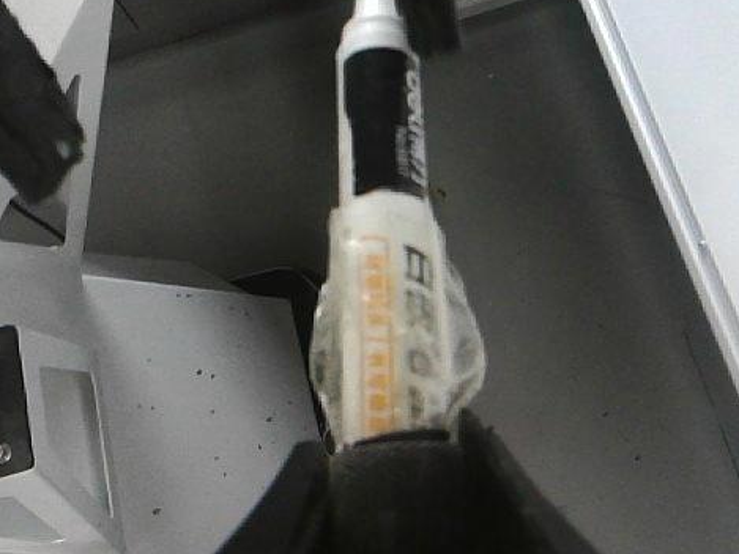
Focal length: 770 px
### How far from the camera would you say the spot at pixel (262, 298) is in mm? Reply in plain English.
The distance from the camera to the spot at pixel (262, 298) is 899 mm.

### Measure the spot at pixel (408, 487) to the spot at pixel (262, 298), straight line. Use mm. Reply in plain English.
The vector from the spot at pixel (408, 487) to the spot at pixel (262, 298) has a length of 810 mm.

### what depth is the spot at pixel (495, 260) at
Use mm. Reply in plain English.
The spot at pixel (495, 260) sits 1151 mm from the camera.

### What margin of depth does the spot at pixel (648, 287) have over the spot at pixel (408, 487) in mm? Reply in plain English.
The spot at pixel (648, 287) is farther from the camera than the spot at pixel (408, 487) by 1006 mm.

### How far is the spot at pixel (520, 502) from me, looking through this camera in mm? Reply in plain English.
The spot at pixel (520, 502) lies at roughly 89 mm from the camera.

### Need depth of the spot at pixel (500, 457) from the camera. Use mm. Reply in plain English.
In this image, the depth of the spot at pixel (500, 457) is roughly 103 mm.

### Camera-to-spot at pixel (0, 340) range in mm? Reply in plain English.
The camera sees the spot at pixel (0, 340) at a depth of 381 mm.

